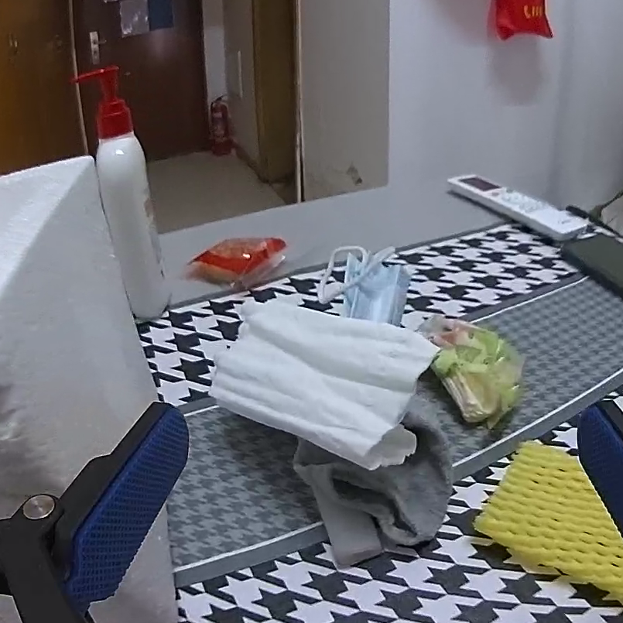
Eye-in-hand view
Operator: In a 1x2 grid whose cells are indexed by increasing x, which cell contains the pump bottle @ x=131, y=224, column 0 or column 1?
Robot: column 0
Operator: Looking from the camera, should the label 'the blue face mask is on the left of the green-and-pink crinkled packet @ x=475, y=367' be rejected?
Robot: no
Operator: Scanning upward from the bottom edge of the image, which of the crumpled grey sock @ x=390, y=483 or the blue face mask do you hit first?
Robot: the crumpled grey sock
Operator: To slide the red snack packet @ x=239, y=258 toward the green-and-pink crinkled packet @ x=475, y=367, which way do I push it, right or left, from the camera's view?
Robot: right
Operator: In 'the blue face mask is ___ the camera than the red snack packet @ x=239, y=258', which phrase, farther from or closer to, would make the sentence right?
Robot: closer to
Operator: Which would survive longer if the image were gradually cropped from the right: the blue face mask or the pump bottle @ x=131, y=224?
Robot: the pump bottle
